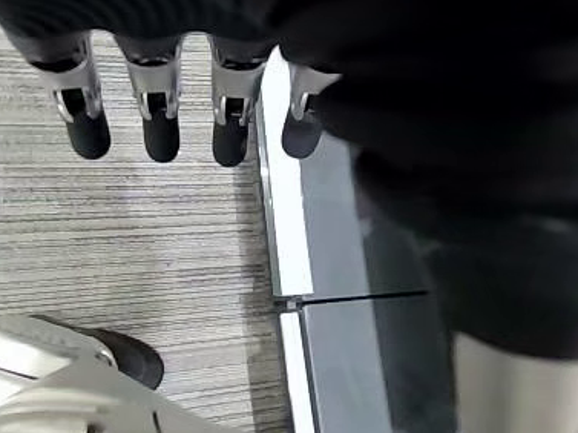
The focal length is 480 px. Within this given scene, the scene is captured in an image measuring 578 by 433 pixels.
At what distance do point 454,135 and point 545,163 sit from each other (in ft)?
0.036

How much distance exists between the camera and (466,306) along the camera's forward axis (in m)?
0.080

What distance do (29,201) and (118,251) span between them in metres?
0.123

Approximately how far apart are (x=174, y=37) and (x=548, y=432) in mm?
107

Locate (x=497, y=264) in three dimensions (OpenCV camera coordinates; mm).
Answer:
(29, 7, 73)

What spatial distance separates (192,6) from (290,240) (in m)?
0.422

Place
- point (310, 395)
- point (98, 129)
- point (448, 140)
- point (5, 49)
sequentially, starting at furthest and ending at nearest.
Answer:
point (5, 49) → point (310, 395) → point (98, 129) → point (448, 140)

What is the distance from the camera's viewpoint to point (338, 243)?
0.518 metres

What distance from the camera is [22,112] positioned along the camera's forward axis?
56.3cm

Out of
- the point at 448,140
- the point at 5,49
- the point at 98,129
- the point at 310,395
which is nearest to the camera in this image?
the point at 448,140

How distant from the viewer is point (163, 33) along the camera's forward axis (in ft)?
0.330

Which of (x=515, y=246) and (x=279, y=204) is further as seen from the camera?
(x=279, y=204)

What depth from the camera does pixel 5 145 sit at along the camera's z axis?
21.68 inches

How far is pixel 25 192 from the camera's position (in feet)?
1.810

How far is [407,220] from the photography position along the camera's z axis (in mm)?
82

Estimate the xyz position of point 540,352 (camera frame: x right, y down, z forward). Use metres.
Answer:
(0.036, 0.020, 0.075)

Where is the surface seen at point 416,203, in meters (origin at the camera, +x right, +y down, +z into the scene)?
(0.020, -0.002, 0.079)

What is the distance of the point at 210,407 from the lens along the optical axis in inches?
23.52

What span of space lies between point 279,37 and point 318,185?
0.446 m

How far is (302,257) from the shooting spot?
1.666ft

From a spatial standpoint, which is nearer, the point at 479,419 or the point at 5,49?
the point at 479,419

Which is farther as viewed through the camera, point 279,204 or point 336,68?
point 279,204

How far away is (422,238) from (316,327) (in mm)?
431
